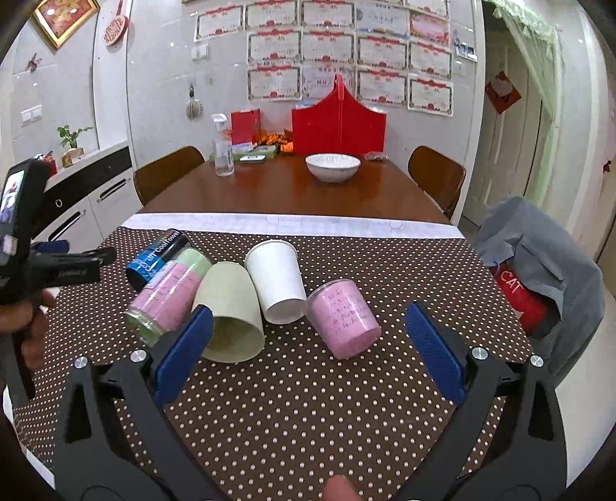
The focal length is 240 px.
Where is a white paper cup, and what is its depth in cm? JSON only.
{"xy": [272, 266], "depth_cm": 27.6}
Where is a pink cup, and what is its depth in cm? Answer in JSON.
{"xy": [338, 312], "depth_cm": 22.5}
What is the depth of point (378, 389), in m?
0.200
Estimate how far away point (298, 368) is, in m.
0.226
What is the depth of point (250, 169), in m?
0.802
